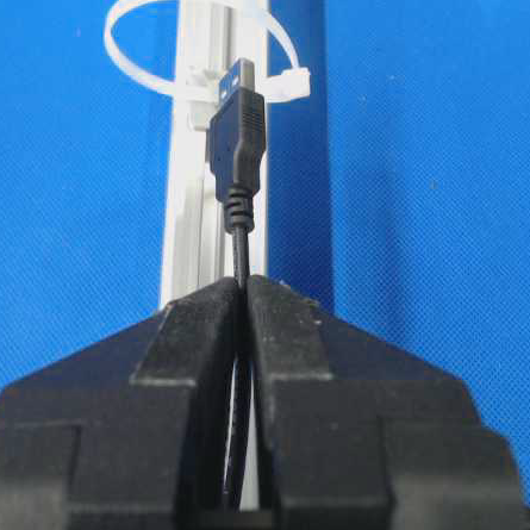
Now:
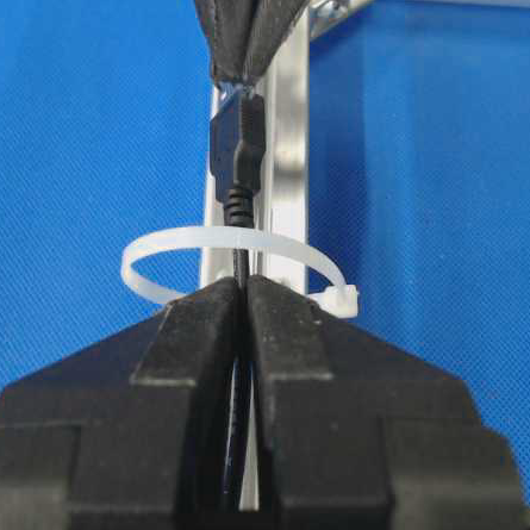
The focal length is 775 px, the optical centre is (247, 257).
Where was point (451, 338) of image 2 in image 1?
[398, 143]
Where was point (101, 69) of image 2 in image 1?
out of view
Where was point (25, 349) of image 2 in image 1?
[32, 157]
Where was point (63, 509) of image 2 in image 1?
on the gripper
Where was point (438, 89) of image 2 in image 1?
out of view
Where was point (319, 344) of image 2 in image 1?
on the gripper
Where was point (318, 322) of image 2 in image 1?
on the gripper
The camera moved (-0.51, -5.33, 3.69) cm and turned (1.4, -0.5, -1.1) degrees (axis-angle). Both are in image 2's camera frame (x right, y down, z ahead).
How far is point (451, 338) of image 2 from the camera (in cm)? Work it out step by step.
In image 1: (398, 143)
Lens distortion: small
Without the rotation = (398, 143) rotated by (-1.4, 0.5, 1.1) degrees = (407, 165)
Shift in y = 165 - 338 = -173 px
Pixels from centre = 165 - 257 = -92 px
Depth = (focal length * move down - pixels from centre * move ahead) / shift = (775 * (-5.33) - (-92) * 3.69) / (-173) = (-4130.75 - (-339.48)) / (-173) = -3791.27 / (-173) = 21.9 cm
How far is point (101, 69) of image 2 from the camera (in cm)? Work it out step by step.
In image 1: out of view, so can't triangulate
Depth by eye ~ 26.0 cm
